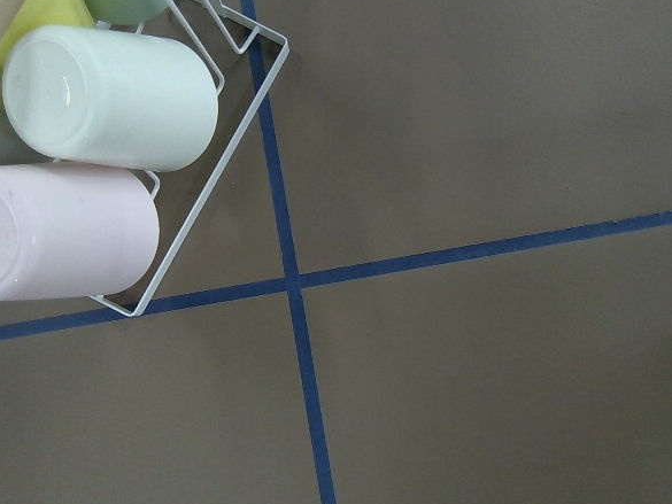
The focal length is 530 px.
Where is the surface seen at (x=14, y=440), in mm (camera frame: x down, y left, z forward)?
(130, 222, 366)

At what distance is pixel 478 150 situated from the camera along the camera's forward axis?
387mm

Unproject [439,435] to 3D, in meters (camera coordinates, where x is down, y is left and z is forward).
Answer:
(0.125, -0.070, 0.366)

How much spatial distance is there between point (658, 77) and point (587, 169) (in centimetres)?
8.9

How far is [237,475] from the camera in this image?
36.4cm

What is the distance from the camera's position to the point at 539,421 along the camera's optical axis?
0.367m

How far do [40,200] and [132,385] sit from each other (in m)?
0.184

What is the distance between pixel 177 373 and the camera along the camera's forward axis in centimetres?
37.1

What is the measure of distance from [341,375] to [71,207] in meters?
0.209

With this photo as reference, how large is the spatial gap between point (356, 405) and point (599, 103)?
279 mm

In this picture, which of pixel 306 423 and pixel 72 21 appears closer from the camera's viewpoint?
pixel 72 21

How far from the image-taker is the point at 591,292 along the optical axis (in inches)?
14.82

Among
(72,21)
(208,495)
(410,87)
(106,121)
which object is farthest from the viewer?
(410,87)

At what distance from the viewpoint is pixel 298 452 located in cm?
36.6

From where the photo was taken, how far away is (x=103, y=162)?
0.258 meters

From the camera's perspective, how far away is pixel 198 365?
0.372 m

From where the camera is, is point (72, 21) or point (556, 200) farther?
point (556, 200)

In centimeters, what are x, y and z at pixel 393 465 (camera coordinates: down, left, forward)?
(14.5, -3.9, 36.4)

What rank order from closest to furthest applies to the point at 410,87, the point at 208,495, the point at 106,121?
the point at 106,121 → the point at 208,495 → the point at 410,87

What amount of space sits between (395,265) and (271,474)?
0.547 feet

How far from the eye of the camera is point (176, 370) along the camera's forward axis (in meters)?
0.371

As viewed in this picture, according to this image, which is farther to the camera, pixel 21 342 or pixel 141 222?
pixel 21 342

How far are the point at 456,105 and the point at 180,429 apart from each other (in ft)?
0.992
